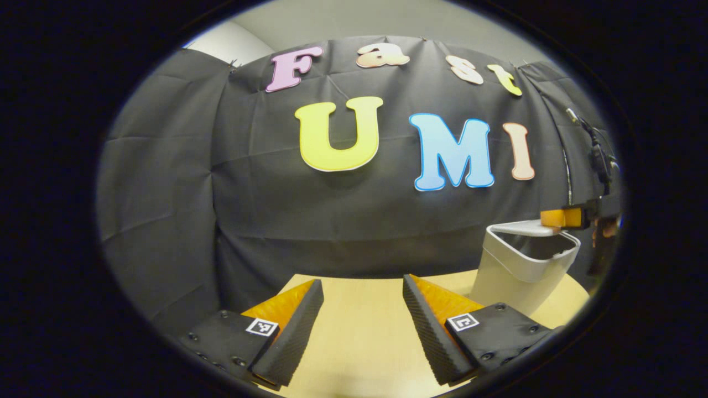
<question>Report the depth value at the spot at <240, 294>. No need to be exact.</question>
<answer>76 cm.</answer>
<question>what is distance of the spot at <253, 140> to the camera
No need to be exact.</question>
<answer>65 cm.</answer>
<question>What depth would a depth sensor at the camera report for the spot at <387, 118>? No need to be exact.</question>
<answer>62 cm.</answer>
<question>How far away from the viewer does the spot at <350, 265> sit? No need to be exact.</question>
<answer>69 cm.</answer>
<question>What is the Euclidean distance between the spot at <350, 265> and the spot at <240, 294>? No need to be exact.</question>
<answer>74 cm.</answer>
